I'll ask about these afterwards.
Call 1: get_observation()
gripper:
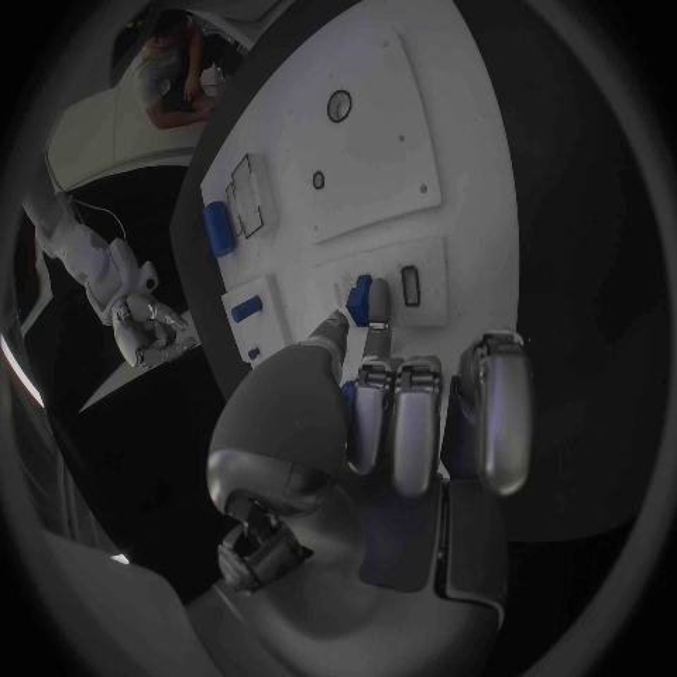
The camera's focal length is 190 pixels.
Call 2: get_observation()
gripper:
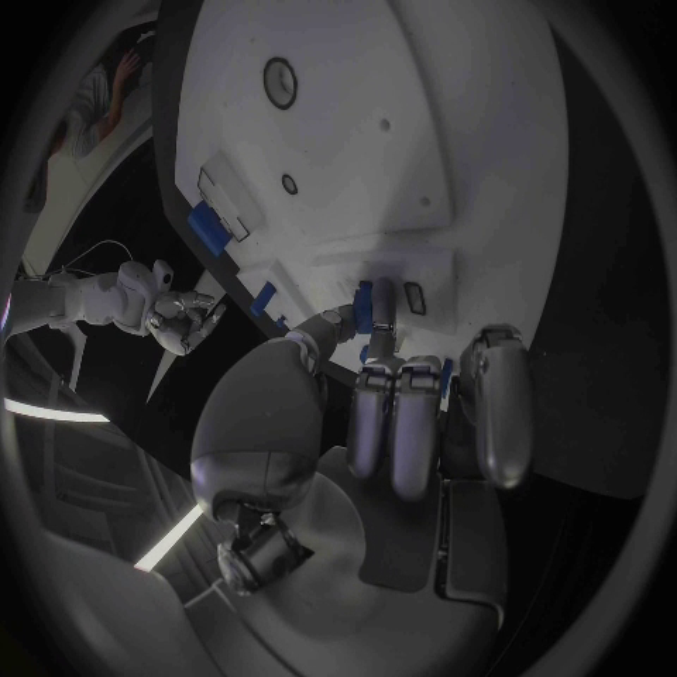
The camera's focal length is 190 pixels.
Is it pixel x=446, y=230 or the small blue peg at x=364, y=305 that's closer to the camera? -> Pixel x=446, y=230.
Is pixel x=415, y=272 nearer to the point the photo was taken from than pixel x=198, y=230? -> Yes.
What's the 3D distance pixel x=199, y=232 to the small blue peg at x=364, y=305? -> 0.225 m.
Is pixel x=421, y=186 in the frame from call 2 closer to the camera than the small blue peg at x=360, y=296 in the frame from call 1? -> Yes.
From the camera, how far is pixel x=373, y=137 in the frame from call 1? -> 0.102 m.
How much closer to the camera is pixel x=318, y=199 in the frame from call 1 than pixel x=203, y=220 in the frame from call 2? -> 0.043 m.
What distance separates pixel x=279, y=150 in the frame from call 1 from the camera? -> 0.149 m.
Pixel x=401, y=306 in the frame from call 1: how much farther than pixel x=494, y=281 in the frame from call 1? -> 0.037 m.
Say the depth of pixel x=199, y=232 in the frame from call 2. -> 0.189 m.
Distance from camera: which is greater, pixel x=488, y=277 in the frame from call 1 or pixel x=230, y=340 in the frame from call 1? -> Pixel x=230, y=340 in the frame from call 1.
